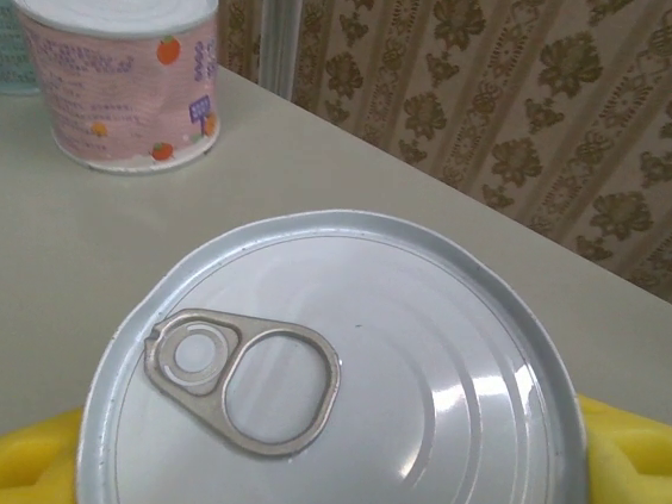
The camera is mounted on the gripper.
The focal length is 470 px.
Along the viewing direction, how far away is point 644,31? Round it. Reply in plain English.
=> The depth is 46 cm.
Distance of the pink can seen at 120,72 from the lens? Round it. Reply in plain English.
=> That's 16 cm.
Depth reading at the desk seen at 334,162? Round it. Reply in plain English.
=> The desk seen at 334,162 sits about 22 cm away.
The desk seen at 334,162 is how far from the pink can seen at 120,72? Round it. Reply in plain English.
=> Close to 10 cm.
Need the closer of point 110,459 and point 495,68 to the camera. Reply in plain English.
=> Point 110,459, I think.
